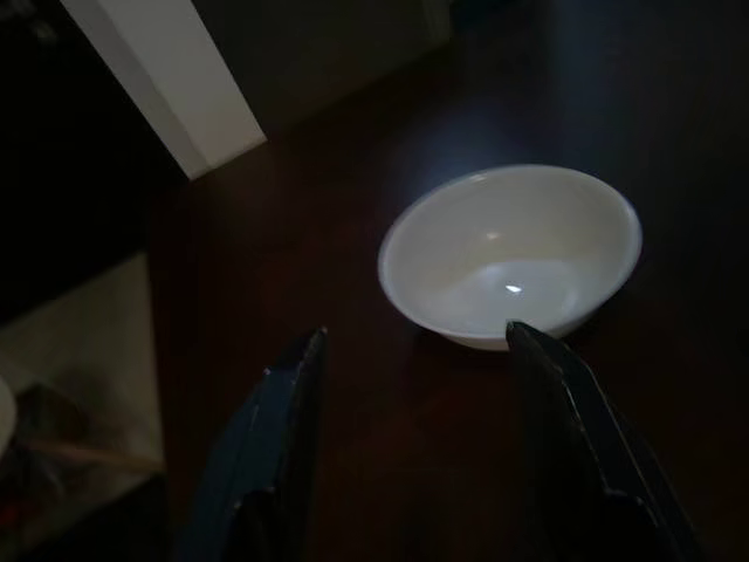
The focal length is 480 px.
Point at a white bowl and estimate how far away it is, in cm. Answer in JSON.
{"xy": [531, 245], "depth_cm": 30.8}
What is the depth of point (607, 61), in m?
0.461
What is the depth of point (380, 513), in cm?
23.2
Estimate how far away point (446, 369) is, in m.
0.279
